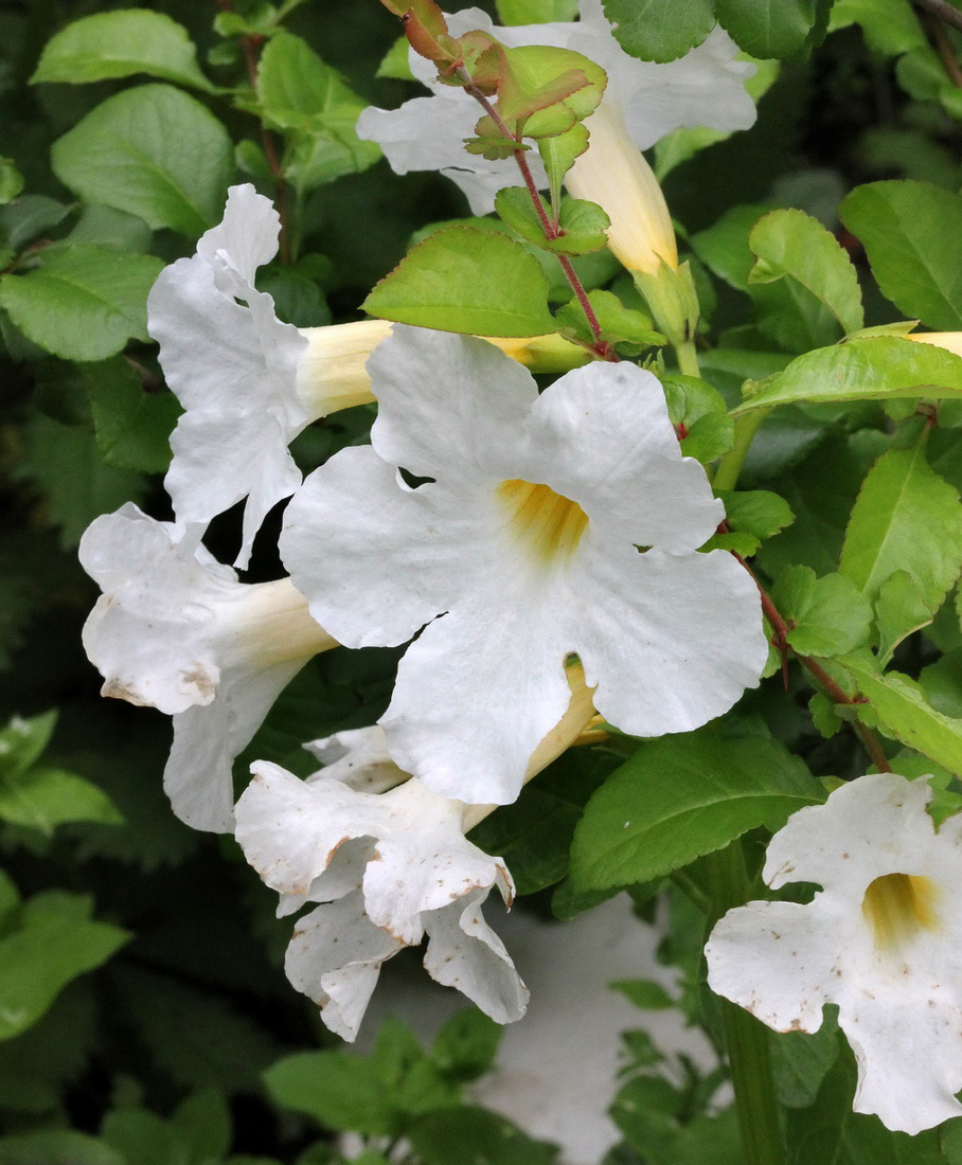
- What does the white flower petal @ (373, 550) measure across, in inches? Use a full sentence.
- The physical width of the white flower petal @ (373, 550) comes out to 0.9 inches.
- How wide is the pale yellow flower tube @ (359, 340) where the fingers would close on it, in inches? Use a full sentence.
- The breadth of the pale yellow flower tube @ (359, 340) is about 0.4 inches.
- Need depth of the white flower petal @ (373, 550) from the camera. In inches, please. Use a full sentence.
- The distance between the camera and the white flower petal @ (373, 550) comes out to 9.5 inches.
